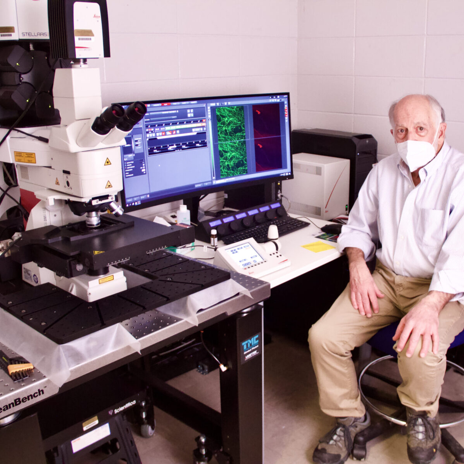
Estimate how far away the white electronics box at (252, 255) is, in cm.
187.0
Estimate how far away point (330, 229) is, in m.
2.31
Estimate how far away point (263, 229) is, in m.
2.23
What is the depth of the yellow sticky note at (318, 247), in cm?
212.5
